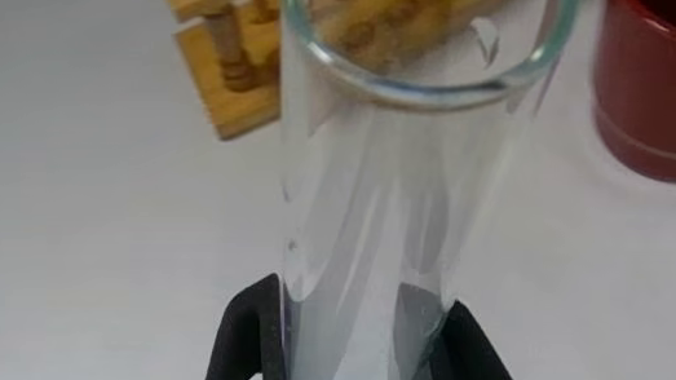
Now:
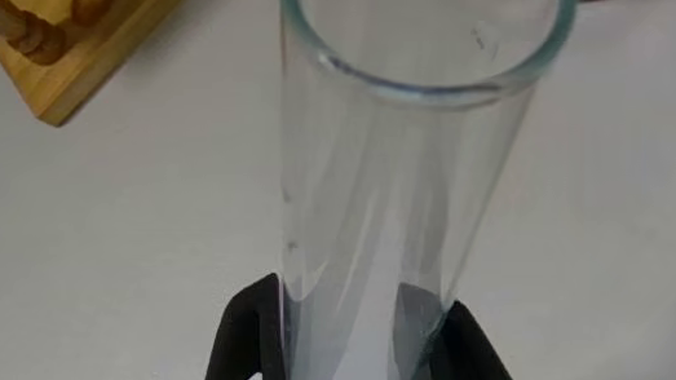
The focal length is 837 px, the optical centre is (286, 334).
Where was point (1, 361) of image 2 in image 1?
[117, 306]
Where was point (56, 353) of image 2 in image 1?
[173, 312]
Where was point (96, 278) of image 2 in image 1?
[227, 263]
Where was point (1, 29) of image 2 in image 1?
[228, 53]
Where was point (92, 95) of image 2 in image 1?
[258, 128]
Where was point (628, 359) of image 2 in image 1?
out of view
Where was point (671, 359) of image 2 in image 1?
out of view
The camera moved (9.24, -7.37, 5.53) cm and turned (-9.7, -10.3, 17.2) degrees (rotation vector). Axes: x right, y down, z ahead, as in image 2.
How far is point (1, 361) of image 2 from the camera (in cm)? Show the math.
Same point in image 1: (117, 306)
Lens distortion: small
Corrected for the turn = (117, 306) rotated by (9.7, 10.3, -17.2) degrees = (245, 195)
Shift in x = 245 - 1 = 244 px
Pixels from centre = 245 - 286 = -41 px
Depth = (focal length · move right - pixels from centre · move ahead) / shift = (837 · 9.24 - (-41) · 5.53) / 244 = (7733.88 - (-226.73)) / 244 = 7960.61 / 244 = 32.6 cm
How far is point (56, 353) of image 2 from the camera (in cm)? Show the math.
Same point in image 1: (173, 312)
Lens distortion: small
Corrected for the turn = (173, 312) rotated by (9.7, 10.3, -17.2) degrees = (299, 183)
Shift in x = 299 - 56 = 243 px
Pixels from centre = 299 - 286 = 13 px
Depth = (focal length · move right - pixels from centre · move ahead) / shift = (837 · 9.24 - 13 · 5.53) / 243 = (7733.88 - 71.89) / 243 = 7661.99 / 243 = 31.5 cm
